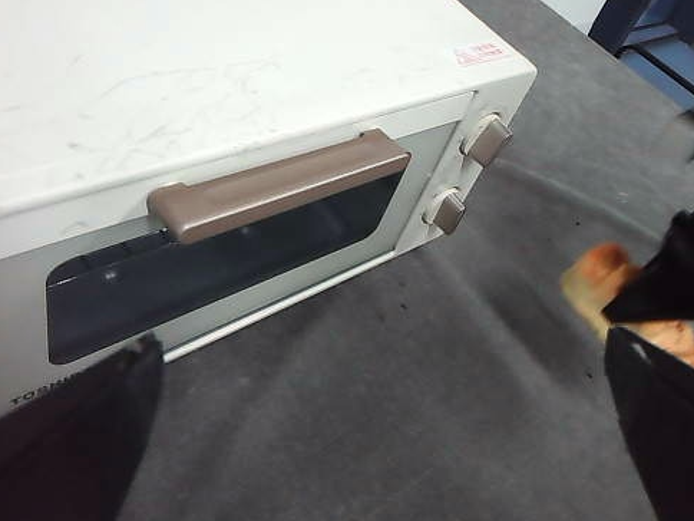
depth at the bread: 45.0 centimeters
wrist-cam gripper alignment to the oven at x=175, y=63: 10.5 centimeters to the left; 1.8 centimeters up
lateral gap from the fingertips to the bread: 14.5 centimeters to the right
